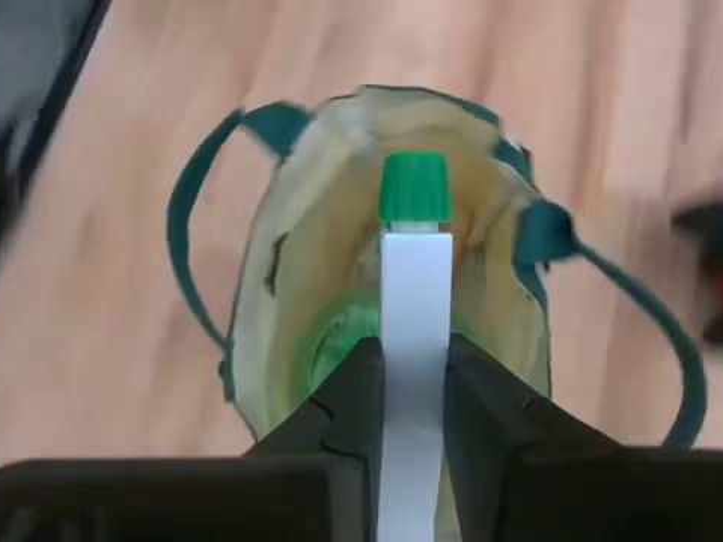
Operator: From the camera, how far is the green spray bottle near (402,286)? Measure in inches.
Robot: 3.7
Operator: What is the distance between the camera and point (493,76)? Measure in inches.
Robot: 14.8
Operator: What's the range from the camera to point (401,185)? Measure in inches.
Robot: 3.8
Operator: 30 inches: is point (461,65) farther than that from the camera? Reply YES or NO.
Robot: NO
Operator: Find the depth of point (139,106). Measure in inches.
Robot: 15.5
